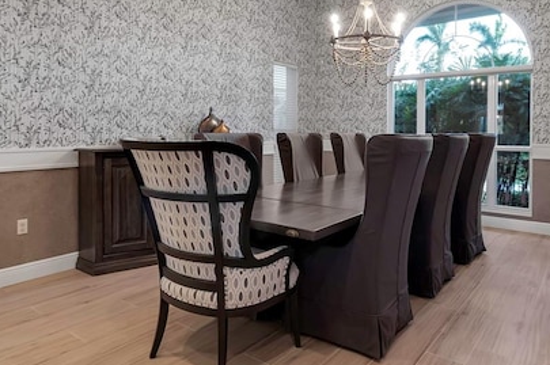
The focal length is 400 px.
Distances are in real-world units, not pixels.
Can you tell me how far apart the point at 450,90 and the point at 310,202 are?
11.4 ft

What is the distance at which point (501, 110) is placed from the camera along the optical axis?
4.41 metres

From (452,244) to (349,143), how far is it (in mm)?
1325

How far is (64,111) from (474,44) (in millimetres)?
4421

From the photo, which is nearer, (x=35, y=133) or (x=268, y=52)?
(x=35, y=133)

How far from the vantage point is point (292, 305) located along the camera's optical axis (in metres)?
2.02

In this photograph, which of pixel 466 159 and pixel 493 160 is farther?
pixel 493 160

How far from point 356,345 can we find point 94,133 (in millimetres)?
2671

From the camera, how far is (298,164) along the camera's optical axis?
132 inches

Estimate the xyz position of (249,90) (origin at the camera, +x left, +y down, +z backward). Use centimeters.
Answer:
(31, -116, -483)

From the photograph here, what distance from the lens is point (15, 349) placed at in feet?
7.08

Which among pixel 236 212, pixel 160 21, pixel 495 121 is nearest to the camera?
pixel 236 212

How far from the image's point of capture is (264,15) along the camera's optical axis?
16.1 ft

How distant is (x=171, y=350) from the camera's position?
2094mm

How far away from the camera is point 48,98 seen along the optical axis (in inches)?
122

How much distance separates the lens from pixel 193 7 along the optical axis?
4054mm

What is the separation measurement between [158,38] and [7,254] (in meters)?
2.19

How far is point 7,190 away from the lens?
297 centimetres

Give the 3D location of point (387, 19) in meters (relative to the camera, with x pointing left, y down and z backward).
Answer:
(-1.54, -2.22, -5.10)

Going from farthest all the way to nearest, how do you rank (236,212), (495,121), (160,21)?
(495,121), (160,21), (236,212)

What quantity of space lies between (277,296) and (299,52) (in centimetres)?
440

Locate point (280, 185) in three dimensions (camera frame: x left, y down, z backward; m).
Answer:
(-0.05, 0.01, -2.99)

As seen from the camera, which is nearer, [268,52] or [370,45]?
[370,45]
